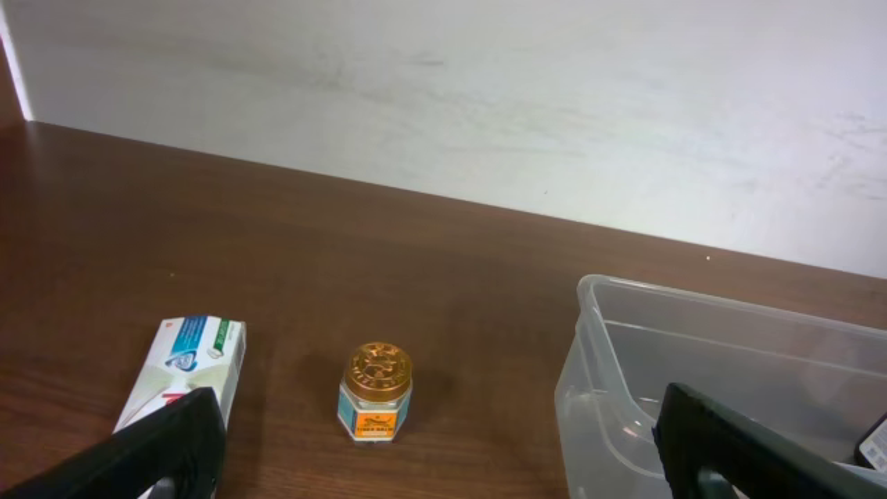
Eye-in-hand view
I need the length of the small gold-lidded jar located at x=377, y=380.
0.060 meters
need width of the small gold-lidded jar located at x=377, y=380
0.041 meters
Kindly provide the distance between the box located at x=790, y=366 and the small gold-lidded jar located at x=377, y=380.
0.290 meters
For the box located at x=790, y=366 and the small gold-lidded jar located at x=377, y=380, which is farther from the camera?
the box
